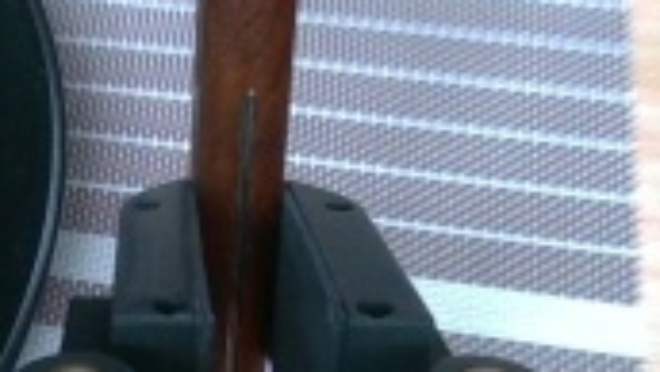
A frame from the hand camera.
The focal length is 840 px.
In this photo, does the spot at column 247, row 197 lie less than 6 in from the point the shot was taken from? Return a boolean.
true
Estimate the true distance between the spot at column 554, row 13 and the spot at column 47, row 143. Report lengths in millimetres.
125 mm
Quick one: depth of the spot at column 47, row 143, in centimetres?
16.5 cm
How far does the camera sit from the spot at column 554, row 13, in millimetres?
216 mm
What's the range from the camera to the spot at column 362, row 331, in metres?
0.077 m
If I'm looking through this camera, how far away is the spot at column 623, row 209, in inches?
7.9 in
